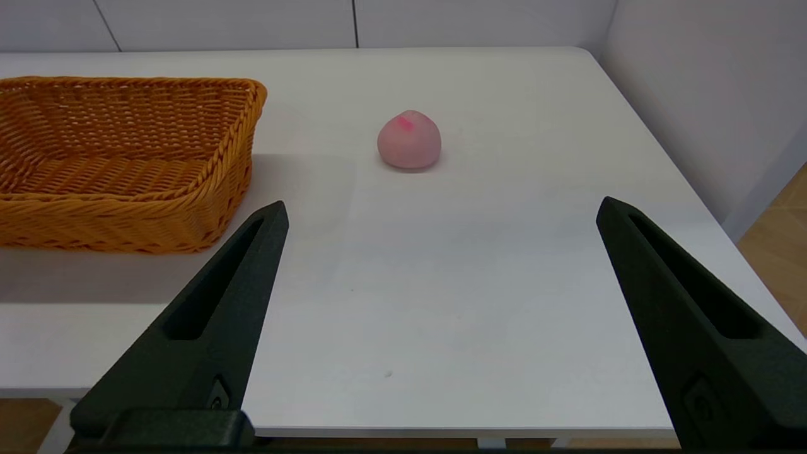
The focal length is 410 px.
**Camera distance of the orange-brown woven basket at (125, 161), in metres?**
The camera is 0.443m from the orange-brown woven basket at (125, 161).

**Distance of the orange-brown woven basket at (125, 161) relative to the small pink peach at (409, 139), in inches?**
roughly 12.4in

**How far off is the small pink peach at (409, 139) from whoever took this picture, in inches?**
The camera is 15.5in from the small pink peach at (409, 139).

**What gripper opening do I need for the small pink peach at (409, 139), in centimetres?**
Close to 6.5cm.

